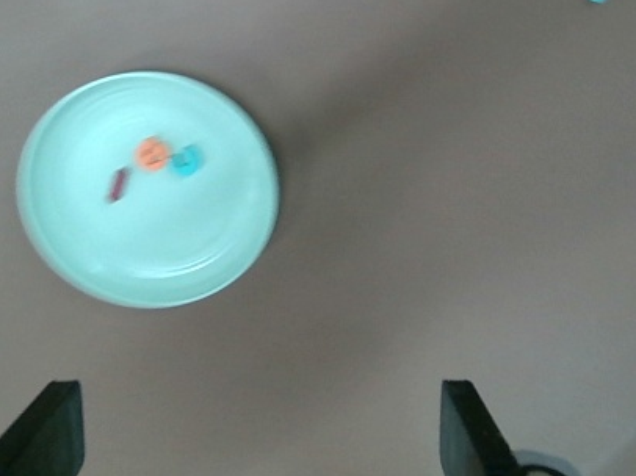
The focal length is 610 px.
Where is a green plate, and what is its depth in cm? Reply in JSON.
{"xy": [146, 183], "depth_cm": 49.2}
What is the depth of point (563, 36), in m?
0.498
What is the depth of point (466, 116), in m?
0.510
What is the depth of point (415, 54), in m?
0.491
